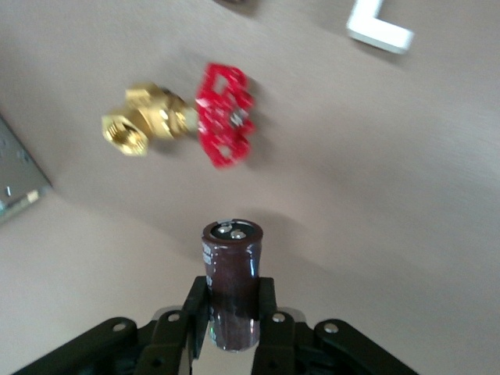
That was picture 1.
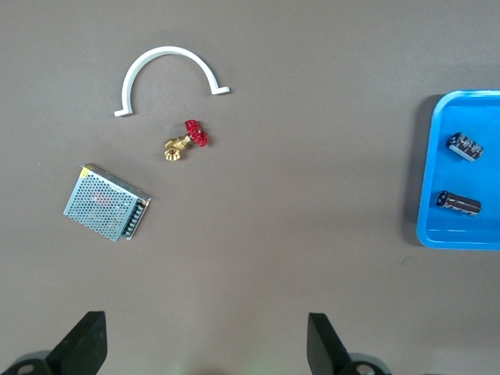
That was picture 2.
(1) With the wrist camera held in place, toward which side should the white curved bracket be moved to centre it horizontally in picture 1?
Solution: left
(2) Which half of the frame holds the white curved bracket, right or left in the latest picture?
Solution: left
